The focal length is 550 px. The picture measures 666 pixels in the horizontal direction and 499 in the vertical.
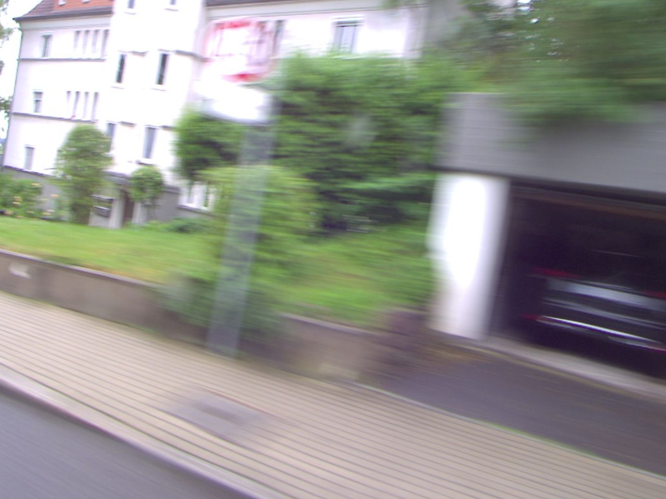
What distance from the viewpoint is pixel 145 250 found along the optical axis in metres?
7.94

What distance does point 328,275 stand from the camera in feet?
21.4

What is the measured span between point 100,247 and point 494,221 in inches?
219

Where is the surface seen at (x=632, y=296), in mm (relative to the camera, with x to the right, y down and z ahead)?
(3502, 528, 6668)

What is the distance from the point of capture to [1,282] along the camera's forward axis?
24.1ft

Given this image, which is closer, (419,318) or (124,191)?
(419,318)

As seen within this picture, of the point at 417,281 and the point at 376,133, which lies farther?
the point at 376,133

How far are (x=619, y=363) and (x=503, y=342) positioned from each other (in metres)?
1.57

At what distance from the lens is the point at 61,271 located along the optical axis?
687 centimetres

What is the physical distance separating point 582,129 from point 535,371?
251 cm

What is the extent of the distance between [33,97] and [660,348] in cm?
3130

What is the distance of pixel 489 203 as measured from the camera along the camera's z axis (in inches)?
255

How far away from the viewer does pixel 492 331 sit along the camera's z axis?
7.99m

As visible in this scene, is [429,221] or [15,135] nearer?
[429,221]

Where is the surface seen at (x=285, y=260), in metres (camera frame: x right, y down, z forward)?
(-0.56, 0.12, 6.40)

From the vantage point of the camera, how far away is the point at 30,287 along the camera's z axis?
7.07 metres

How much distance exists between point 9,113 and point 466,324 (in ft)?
110

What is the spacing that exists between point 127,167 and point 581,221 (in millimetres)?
18385

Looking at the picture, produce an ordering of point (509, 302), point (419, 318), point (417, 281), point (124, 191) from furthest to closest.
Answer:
point (124, 191) → point (509, 302) → point (417, 281) → point (419, 318)

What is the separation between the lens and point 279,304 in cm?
558

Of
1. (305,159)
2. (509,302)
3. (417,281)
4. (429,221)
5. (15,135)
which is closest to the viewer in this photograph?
(417,281)

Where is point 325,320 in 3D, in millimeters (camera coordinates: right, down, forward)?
(-76, 667, 5323)

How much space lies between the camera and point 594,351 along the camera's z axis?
7.96 meters
